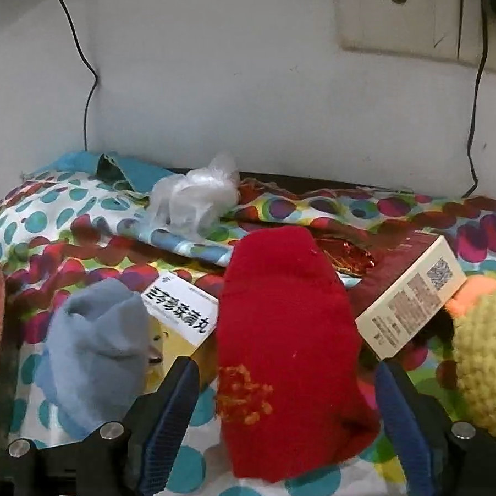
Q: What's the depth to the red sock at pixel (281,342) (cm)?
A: I'd say 12 centimeters.
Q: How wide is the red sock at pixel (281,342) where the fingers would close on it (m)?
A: About 0.06 meters, judging by the image.
